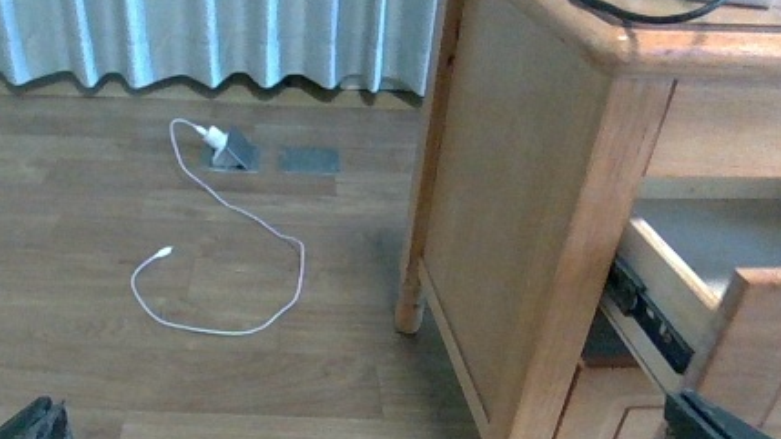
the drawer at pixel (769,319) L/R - Right.
